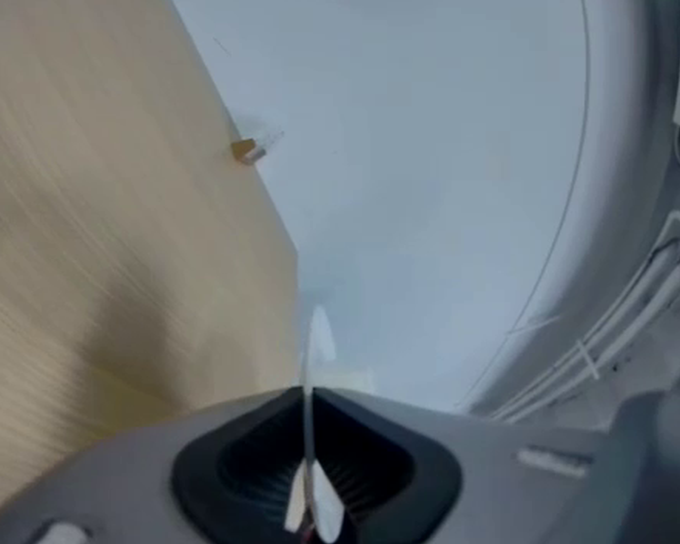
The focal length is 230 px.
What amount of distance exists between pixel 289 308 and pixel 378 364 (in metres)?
1.315

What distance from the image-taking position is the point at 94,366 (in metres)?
0.110

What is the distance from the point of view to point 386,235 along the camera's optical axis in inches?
36.45

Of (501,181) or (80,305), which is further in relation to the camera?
(501,181)

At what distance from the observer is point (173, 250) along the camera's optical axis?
0.240 meters

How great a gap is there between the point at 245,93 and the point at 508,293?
5.627 feet

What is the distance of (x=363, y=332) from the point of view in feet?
4.484

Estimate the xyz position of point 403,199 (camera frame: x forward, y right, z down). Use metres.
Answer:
(0.833, 0.232, -0.261)

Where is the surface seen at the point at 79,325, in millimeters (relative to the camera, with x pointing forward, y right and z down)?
(106, -192, 41)

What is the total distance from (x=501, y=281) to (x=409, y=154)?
39.99 inches

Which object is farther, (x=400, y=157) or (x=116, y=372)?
(x=400, y=157)

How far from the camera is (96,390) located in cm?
10.4

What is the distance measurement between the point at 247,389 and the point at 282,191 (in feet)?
2.005

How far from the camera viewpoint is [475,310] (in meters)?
1.441

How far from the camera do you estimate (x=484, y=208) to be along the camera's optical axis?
925mm

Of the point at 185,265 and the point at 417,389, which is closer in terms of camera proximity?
the point at 185,265

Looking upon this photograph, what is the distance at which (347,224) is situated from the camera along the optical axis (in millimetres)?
862
